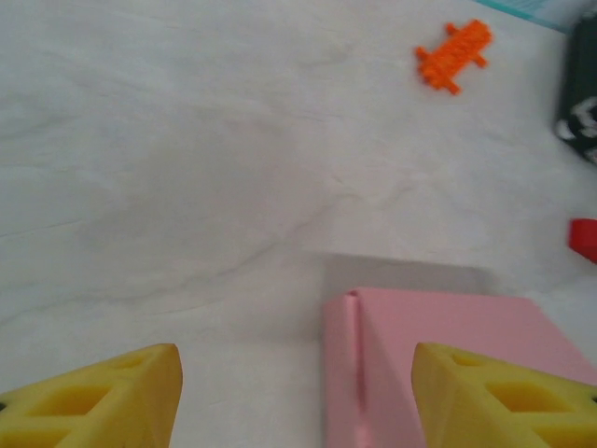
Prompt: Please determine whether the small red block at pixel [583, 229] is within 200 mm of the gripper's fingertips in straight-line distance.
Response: no

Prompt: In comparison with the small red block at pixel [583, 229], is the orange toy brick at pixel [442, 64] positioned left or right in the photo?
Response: left

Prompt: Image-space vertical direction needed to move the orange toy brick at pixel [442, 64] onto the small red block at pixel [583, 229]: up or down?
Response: down

